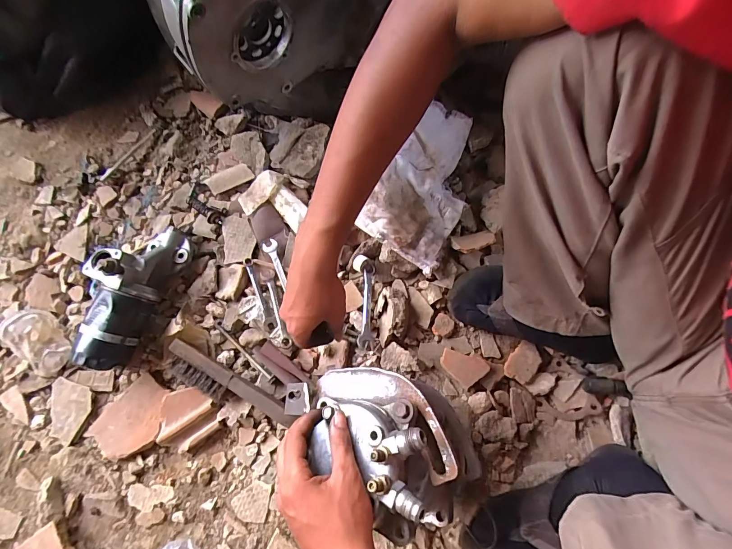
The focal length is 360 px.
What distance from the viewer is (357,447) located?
34.3 cm

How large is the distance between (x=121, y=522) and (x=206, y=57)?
23.21 inches

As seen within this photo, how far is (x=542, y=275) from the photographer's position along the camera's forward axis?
421 mm

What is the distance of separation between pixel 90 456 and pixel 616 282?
2.293ft

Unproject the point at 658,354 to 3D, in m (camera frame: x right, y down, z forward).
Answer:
(0.303, 0.083, 0.368)

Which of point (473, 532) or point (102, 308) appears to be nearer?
point (473, 532)

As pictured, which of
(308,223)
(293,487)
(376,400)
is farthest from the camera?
(376,400)

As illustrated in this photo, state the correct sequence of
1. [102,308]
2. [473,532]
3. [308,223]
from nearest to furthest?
1. [308,223]
2. [473,532]
3. [102,308]

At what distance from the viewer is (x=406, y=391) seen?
0.38m

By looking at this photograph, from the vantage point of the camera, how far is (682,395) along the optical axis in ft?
1.18

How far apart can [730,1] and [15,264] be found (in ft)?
2.94

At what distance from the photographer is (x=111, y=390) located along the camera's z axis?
21.66 inches

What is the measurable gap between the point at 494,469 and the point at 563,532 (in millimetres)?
167

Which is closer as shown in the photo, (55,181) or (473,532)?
(473,532)

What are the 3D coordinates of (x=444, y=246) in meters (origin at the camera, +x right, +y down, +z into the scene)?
(0.132, -0.047, 0.599)

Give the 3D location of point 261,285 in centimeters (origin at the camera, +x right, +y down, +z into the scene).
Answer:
(-17.3, 1.9, 58.5)

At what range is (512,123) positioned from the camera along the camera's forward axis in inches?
11.43

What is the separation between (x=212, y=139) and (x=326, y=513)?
676 mm

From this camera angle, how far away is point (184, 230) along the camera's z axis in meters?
0.61

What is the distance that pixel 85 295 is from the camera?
590 millimetres

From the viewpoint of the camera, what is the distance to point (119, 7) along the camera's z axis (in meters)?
0.66

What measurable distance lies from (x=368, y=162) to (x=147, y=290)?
15.87 inches

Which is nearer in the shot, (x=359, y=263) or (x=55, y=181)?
(x=359, y=263)
